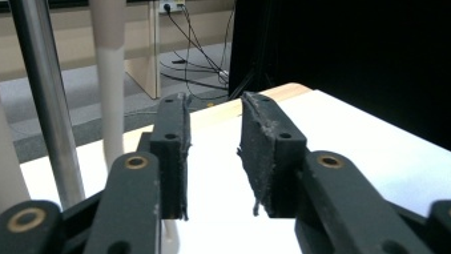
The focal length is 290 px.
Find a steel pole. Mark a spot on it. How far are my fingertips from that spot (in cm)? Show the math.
Where the fingertips would meet: pixel (215, 115), depth ~ 11.4 cm
Steel pole: pixel (37, 69), depth ~ 16.2 cm
Forward = object depth - fingertip depth = 16.2 - 11.4 = 4.8 cm
Right of the fingertips ~ -9.6 cm
Down from the fingertips ~ -2.2 cm
Straight-line distance = sqrt(forward**2 + right**2 + down**2) = sqrt(4.8**2 + (-9.6)**2 + (-2.2)**2) = 11.0 cm
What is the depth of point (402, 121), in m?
1.111
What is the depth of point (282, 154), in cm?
7.6
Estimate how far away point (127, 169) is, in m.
0.066
